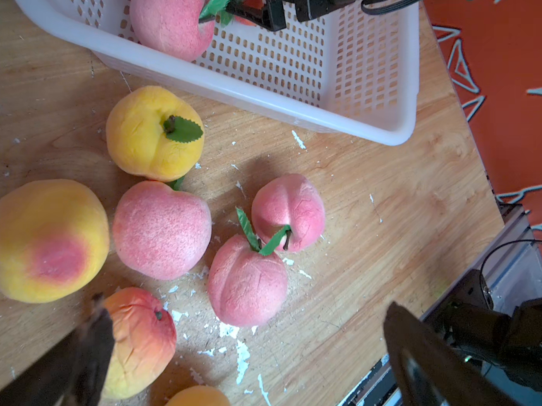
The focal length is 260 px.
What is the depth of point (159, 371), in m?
0.198
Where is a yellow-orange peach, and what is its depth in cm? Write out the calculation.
Location: (46, 224)
Endpoints: (30, 182), (66, 295)
Size in the image = √((66 − 30)² + (295 − 182)²) = 119 px
True size ≈ 7.7 cm
Distance = focal length × true size / size in the image = 260 × 7.7 / 119 = 16.8 cm
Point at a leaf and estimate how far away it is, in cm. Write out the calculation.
Location: (245, 222)
Endpoints: (237, 207), (258, 251)
Size in the image = √((258 − 237)² + (251 − 207)²) = 49 px
True size ≈ 4.2 cm
Distance = focal length × true size / size in the image = 260 × 4.2 / 49 = 22.3 cm
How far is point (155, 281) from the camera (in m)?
0.254
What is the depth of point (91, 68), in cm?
25.6
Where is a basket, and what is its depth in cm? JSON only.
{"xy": [327, 74], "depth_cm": 36.3}
